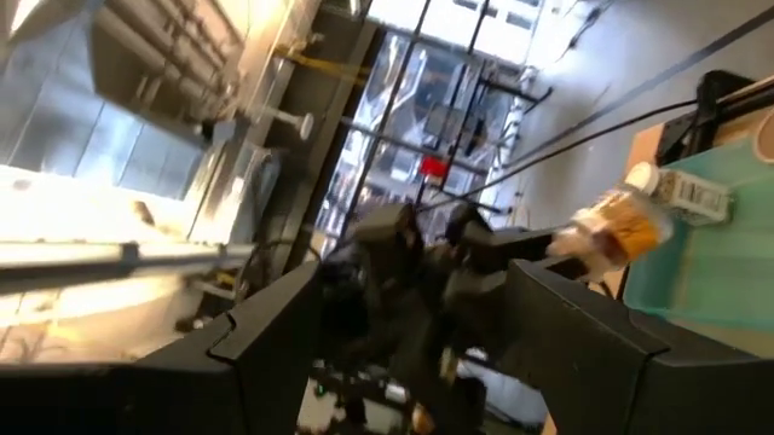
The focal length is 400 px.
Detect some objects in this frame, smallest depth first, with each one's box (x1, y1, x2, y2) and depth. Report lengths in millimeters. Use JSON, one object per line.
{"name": "green plastic tray", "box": [624, 139, 774, 331], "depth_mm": 439}
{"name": "white labeled bottle", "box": [624, 162, 732, 226], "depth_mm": 443}

